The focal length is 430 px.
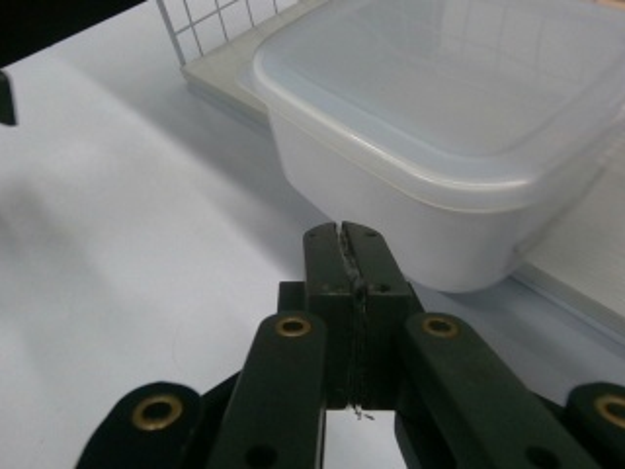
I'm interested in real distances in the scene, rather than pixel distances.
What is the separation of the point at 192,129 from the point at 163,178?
45 millimetres

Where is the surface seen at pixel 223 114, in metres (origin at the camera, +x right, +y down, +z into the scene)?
(-0.060, -0.081, 0.283)

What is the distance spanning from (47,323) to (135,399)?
6.91 inches

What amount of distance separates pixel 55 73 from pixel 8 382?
273 mm

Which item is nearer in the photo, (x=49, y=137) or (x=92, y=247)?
(x=92, y=247)

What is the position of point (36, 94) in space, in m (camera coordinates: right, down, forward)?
(-0.221, -0.112, 0.332)

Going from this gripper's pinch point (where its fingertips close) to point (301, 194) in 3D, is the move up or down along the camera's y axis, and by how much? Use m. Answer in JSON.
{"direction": "up", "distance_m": 0.028}

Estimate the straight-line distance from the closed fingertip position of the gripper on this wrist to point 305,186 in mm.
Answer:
107

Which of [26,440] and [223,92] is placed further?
[223,92]

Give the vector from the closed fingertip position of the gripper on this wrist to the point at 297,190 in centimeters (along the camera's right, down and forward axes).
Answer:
(-1.5, -3.0, 11.7)

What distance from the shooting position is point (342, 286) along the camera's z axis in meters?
0.080

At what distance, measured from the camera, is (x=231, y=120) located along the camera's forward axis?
0.911 feet

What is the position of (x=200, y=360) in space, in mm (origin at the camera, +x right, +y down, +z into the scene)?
(-47, 53, 178)

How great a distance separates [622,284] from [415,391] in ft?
0.431

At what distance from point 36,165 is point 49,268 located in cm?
9.6

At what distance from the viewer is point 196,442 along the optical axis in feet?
0.173

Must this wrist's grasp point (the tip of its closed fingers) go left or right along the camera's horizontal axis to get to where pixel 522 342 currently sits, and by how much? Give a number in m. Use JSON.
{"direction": "right", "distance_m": 0.074}

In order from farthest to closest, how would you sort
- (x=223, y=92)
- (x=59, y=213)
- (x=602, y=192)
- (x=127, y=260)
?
1. (x=223, y=92)
2. (x=59, y=213)
3. (x=127, y=260)
4. (x=602, y=192)

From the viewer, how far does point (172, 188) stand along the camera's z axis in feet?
0.805

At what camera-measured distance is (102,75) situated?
338 mm

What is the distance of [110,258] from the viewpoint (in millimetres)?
219

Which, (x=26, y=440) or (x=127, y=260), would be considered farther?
(x=127, y=260)

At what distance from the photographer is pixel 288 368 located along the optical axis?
61 millimetres

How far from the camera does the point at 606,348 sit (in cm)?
15.9

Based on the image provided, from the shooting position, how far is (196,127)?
0.913 ft

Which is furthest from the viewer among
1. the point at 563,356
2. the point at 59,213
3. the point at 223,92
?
the point at 223,92

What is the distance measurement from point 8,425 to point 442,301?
0.186 meters
